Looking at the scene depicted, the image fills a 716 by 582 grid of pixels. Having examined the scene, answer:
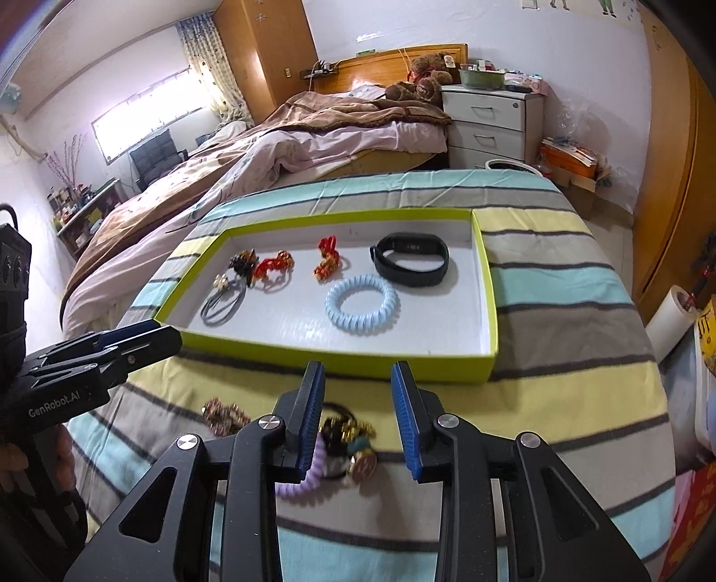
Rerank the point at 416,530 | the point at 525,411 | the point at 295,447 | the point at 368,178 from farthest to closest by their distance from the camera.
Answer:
1. the point at 368,178
2. the point at 525,411
3. the point at 416,530
4. the point at 295,447

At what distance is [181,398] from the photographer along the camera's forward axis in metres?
0.18

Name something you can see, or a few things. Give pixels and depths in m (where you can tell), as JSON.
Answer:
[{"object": "beaded ring", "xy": [223, 414]}, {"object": "purple coil tie", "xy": [317, 472]}, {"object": "pale blue coil tie", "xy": [361, 305]}, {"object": "lime-edged tray", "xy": [485, 287], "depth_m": 0.167}, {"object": "grey elastic", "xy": [222, 305], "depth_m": 0.248}]

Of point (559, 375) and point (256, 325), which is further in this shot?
point (256, 325)

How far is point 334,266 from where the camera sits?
0.801ft

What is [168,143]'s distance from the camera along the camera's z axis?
1.80 metres

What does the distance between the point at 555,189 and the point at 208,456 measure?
43.6 centimetres

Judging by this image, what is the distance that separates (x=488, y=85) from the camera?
0.77 meters

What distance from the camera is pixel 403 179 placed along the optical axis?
1.163 ft

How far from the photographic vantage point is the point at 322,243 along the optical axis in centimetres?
25.6

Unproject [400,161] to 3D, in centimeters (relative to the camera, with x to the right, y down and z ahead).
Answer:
(18.2, -56.6, 101.4)

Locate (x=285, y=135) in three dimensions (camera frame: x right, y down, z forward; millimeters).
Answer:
(-221, -519, 737)

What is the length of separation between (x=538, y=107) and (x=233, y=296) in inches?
56.00

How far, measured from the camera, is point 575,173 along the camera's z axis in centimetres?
86.6

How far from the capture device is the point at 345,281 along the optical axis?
22.2cm

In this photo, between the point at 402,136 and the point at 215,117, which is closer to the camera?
the point at 402,136

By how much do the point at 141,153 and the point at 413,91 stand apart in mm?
2349

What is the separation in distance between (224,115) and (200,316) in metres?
2.85
